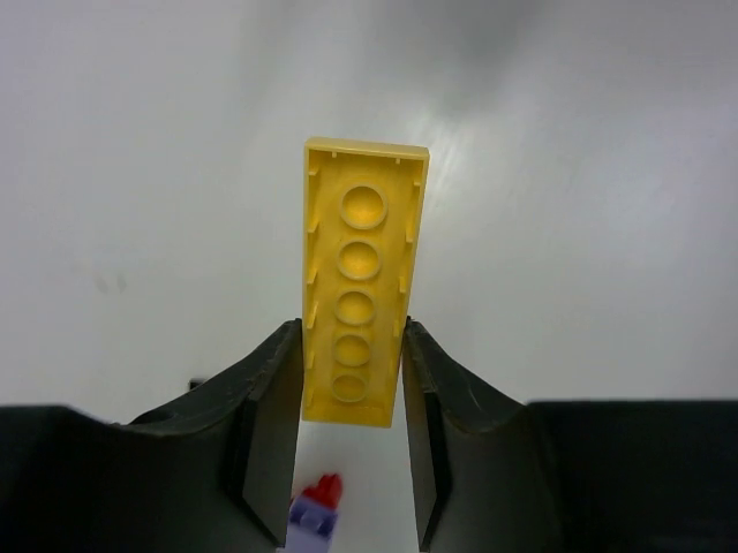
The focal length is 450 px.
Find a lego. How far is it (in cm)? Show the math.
Location: (364, 187)
Edges: (304, 278), (409, 287)
Apparent size = √((409 − 304)² + (287 − 278)²) = 105 px
Real size ≈ 3.0 cm
Distance = focal length × real size ÷ apparent size = 450 × 3.0 ÷ 105 = 12.9 cm
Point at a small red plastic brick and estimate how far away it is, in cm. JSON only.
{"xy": [326, 494], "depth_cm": 30.3}
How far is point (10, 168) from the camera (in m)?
0.34
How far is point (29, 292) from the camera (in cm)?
34.6
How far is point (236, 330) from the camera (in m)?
0.33
